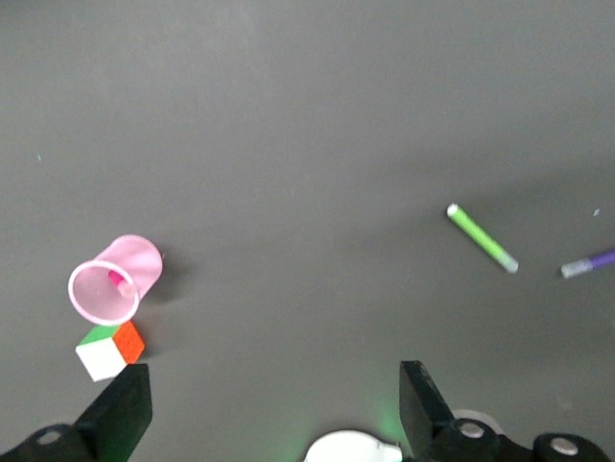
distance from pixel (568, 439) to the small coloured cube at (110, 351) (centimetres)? 62.6 centimeters
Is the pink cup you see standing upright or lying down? Lying on its side
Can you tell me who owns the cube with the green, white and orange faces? I can't tell from the photo who owns it.
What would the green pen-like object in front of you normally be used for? Drawing or colouring
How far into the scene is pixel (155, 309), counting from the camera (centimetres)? 65.2 centimeters
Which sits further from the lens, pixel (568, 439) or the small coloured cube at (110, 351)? the small coloured cube at (110, 351)
